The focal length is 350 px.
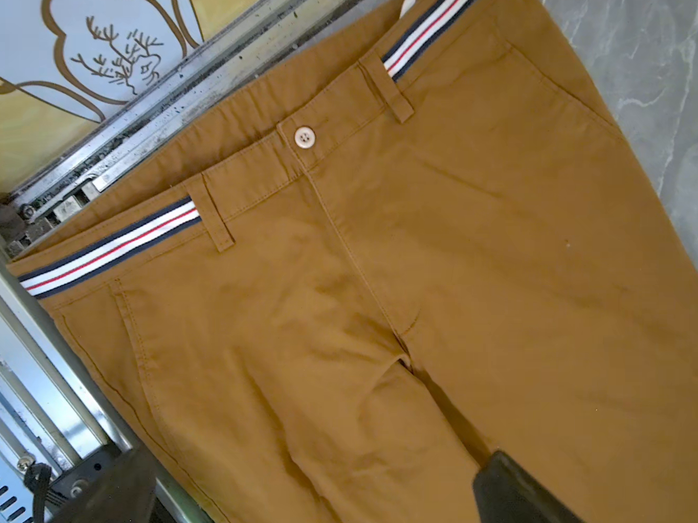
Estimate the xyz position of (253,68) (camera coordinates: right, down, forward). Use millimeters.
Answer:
(-87, -162, 311)

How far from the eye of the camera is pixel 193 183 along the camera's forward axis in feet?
0.81

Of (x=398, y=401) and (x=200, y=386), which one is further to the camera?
(x=398, y=401)

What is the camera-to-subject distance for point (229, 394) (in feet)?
0.90

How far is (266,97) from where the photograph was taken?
0.858 ft

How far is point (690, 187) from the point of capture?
33.2cm

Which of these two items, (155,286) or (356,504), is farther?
(356,504)

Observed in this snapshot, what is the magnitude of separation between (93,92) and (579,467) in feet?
1.60

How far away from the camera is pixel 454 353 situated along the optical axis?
0.30 metres

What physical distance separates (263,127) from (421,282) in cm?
16.9

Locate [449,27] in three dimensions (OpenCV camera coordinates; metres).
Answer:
(0.072, -0.161, 0.275)

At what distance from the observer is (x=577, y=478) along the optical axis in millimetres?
315

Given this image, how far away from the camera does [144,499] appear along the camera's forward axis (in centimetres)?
8.9

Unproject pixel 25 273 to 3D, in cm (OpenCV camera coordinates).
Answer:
(-22.3, 0.8, 21.6)

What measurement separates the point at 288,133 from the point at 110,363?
21.4 cm

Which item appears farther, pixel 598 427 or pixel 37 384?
pixel 598 427

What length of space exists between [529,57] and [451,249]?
0.483 ft

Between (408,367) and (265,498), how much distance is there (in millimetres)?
161

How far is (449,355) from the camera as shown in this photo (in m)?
0.30

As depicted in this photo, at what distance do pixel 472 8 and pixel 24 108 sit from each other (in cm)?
32.8

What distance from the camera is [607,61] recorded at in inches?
12.33
